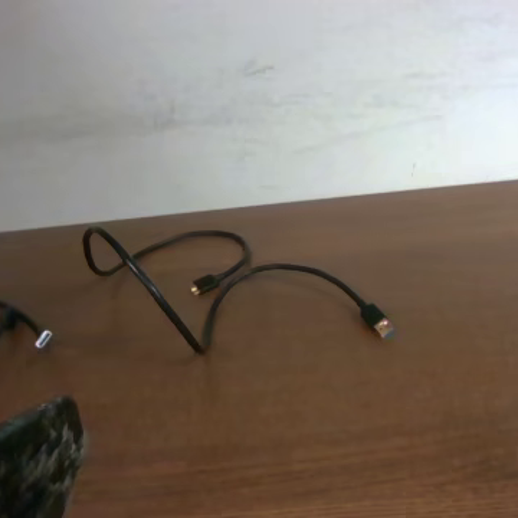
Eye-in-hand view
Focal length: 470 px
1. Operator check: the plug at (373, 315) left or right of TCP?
Right.
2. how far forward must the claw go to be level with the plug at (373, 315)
25.5 cm.
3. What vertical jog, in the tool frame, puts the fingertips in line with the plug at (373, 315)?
13.9 cm down.
